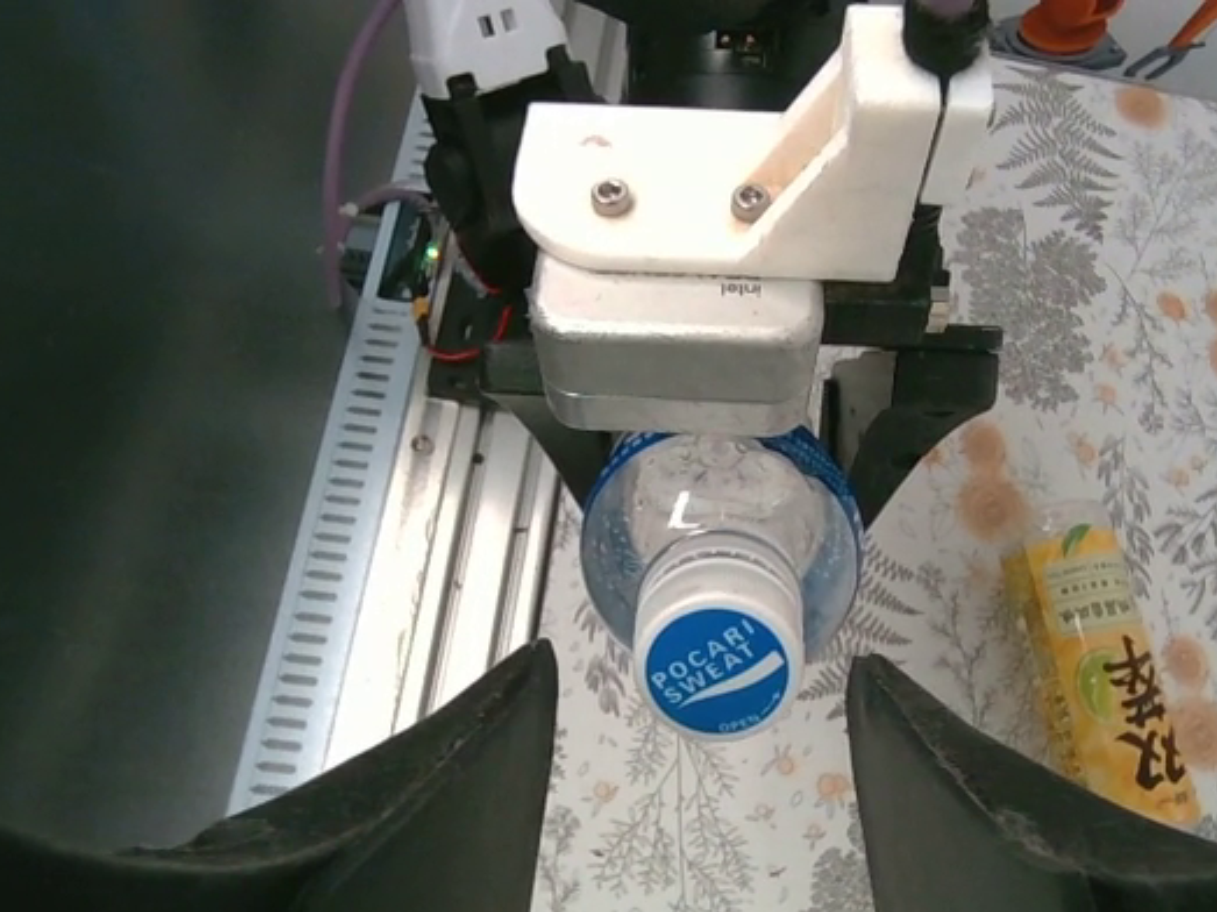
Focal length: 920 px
**Question:** please estimate depth for the blue-labelled bottle at (720, 540)
A) 82 mm B) 171 mm
**Answer:** B

**Question:** The cap at (720, 645) less wide than 10 mm?
A) Yes B) No
**Answer:** B

